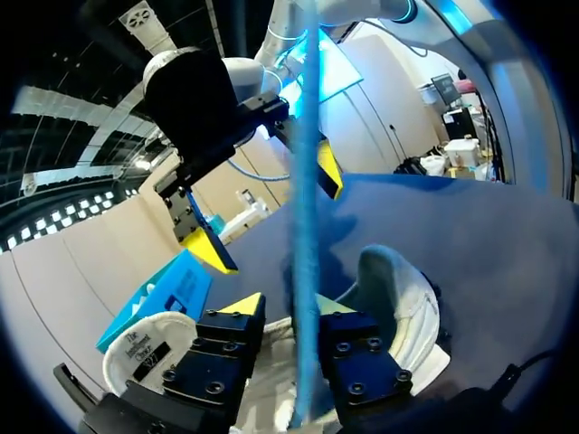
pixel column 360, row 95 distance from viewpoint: 180 cm.
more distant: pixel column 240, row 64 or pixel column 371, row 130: Pixel column 371, row 130.
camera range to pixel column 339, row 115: 187 cm.
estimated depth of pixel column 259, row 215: 187 cm.
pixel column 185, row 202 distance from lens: 12 cm.
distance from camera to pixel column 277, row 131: 14 cm.
